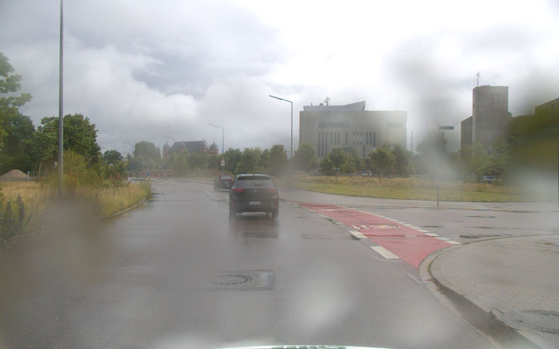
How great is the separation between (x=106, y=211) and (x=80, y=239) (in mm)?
3161

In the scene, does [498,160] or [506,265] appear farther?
[498,160]

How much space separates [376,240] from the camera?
11.2m

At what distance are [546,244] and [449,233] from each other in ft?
8.70

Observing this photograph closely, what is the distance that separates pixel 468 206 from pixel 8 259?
19985 millimetres

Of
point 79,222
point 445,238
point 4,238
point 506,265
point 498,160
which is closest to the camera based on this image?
point 506,265

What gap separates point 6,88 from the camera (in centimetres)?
1714

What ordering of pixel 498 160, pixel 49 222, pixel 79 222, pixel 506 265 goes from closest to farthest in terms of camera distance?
1. pixel 506 265
2. pixel 49 222
3. pixel 79 222
4. pixel 498 160

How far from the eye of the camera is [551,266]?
7.50m

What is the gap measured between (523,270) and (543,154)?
1491 inches

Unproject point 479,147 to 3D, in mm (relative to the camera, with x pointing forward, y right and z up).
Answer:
(66008, 27505, 3169)

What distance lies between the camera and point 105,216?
1698 centimetres

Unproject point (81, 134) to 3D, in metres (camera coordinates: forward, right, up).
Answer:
(76.52, -32.93, 5.79)

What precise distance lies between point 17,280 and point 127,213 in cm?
1170

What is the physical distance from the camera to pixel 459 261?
8090 millimetres

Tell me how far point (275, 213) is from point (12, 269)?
26.9 feet

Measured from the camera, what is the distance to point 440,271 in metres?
7.30

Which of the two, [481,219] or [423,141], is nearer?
[481,219]

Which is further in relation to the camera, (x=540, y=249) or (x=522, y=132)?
(x=522, y=132)

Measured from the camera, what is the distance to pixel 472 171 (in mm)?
75120

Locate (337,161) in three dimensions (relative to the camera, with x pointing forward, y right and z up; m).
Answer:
(70.85, 8.11, 1.47)

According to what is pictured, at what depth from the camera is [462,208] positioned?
72.5 feet

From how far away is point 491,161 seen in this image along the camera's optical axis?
57400 mm
